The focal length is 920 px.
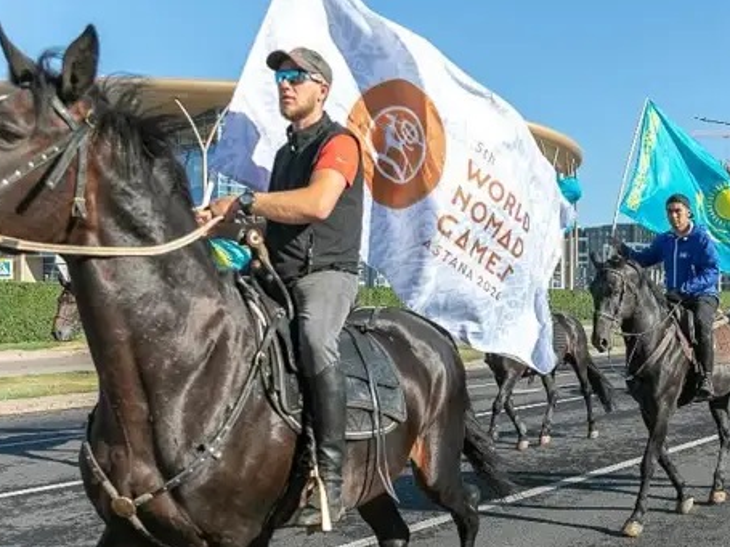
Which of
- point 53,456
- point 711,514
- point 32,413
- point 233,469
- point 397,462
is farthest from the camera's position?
point 32,413

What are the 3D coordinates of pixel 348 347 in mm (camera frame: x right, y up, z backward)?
(-73, -349, -4339)

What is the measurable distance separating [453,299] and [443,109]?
1.30 m

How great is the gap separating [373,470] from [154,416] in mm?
1260

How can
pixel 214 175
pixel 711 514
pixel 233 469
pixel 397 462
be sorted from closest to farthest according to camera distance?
pixel 233 469
pixel 397 462
pixel 214 175
pixel 711 514

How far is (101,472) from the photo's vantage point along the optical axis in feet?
11.1

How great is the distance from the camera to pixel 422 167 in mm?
6092

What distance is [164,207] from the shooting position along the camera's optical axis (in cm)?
340

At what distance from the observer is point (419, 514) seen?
27.1 feet

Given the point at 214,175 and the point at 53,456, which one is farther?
the point at 53,456

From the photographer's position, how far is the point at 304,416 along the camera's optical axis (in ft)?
12.4

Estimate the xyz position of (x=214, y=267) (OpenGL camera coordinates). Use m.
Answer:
(-0.58, 0.02, -3.64)

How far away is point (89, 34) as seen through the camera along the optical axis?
301 cm

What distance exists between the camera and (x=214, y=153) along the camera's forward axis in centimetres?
634

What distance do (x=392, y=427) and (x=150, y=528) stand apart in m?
1.35

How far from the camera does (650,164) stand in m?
12.1

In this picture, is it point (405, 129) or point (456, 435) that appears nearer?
point (456, 435)

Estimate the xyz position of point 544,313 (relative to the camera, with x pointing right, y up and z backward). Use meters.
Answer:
(1.19, -0.27, -6.00)

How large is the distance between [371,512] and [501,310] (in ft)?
5.48

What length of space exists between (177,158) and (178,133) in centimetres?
9

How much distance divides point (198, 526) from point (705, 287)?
22.4 ft

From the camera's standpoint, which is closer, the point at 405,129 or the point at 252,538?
the point at 252,538

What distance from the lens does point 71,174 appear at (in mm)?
3160
